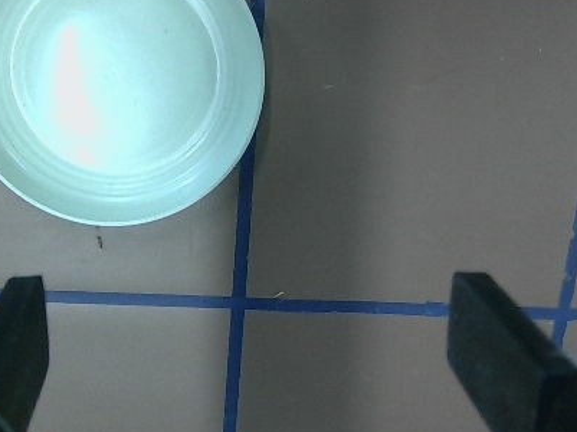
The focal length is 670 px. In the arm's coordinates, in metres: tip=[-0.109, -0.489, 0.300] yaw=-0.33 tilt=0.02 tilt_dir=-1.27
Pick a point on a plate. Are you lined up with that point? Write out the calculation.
Plate: pixel (108, 56)
Spot straight below the gripper: (220, 87)
Gap right in the image ≈ -0.074 m
Gap up in the image ≈ 0.020 m
Image right, in the arm's axes = (cos(yaw), sin(yaw)) = (cos(-0.33), sin(-0.33)) = (0.946, -0.324)
Image up, in the arm's axes = (-sin(yaw), cos(yaw)) = (0.324, 0.946)
Move = gap right × image right + gap up × image up = -0.074 × (0.946, -0.324) + 0.020 × (0.324, 0.946) = (-0.064, 0.043) m
Target = tip + move = (-0.109, -0.489) + (-0.064, 0.043) = (-0.173, -0.446) m
Distance to move = √((-0.064)² + 0.043²) = 0.077 m
Lined up (within 0.02 m)? 0.077 ≥ 0.02, so no
